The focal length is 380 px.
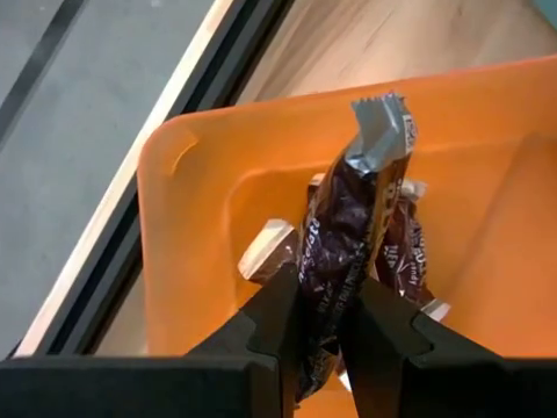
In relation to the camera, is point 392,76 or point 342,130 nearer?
point 342,130

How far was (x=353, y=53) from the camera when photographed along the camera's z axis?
0.624 feet

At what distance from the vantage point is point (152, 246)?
0.430 feet

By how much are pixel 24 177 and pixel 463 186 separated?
145.6cm

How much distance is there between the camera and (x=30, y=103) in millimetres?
1300

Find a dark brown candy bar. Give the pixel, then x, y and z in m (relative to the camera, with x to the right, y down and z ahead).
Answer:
(345,226), at (0.014, 0.004, 0.077)

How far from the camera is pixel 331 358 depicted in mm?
90

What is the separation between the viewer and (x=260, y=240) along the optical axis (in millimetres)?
173

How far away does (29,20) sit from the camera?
133.4cm

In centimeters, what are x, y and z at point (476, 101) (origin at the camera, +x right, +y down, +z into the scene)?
(7.0, -3.8, 13.2)

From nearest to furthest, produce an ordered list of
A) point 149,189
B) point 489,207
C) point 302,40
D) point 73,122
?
point 149,189
point 489,207
point 302,40
point 73,122

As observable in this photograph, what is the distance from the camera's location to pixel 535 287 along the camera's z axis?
162 mm

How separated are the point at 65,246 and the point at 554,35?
52.99 inches

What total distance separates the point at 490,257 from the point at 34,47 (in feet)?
5.268

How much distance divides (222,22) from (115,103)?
3.894 feet

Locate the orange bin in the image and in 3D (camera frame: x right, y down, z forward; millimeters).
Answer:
(201, 174), at (-34, -15, 169)

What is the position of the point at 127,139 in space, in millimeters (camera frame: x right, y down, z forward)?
(-486, -221, 1212)

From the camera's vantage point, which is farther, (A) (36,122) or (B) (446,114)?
(A) (36,122)

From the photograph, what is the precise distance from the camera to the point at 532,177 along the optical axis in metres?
0.166
